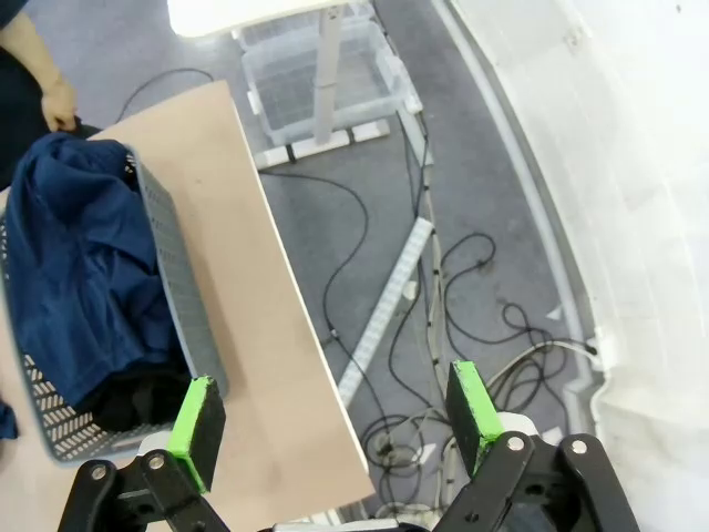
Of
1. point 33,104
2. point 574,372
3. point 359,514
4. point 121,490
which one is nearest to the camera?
point 121,490

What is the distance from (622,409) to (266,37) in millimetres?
1893

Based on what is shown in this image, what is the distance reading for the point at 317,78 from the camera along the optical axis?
3.076 ft

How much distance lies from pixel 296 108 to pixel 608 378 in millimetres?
1547

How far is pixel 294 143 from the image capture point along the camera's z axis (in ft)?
4.469

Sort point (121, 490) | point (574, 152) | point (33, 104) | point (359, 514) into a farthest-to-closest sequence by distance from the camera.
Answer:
1. point (359, 514)
2. point (574, 152)
3. point (33, 104)
4. point (121, 490)

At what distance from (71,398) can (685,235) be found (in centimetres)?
129.9

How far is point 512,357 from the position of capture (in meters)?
1.381

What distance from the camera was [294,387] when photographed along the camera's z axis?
466 millimetres

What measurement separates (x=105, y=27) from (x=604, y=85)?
2.034 m

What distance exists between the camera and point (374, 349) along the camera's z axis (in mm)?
1358

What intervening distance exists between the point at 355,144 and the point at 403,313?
62.6 centimetres

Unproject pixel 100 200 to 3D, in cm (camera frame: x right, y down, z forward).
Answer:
(-24.0, -7.2, 32.3)

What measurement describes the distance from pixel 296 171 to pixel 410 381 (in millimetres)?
839

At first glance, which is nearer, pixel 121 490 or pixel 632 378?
pixel 121 490

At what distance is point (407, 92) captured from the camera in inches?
52.50

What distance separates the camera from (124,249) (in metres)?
0.329

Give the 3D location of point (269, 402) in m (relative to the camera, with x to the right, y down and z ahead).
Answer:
(-0.102, 0.152, 0.463)

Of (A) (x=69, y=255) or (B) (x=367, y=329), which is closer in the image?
(A) (x=69, y=255)

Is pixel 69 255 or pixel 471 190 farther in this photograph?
pixel 471 190

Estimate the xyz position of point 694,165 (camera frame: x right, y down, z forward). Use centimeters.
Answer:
(83.8, -27.4, 70.7)

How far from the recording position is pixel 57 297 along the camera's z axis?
0.332m

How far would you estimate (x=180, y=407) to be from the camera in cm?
40.9
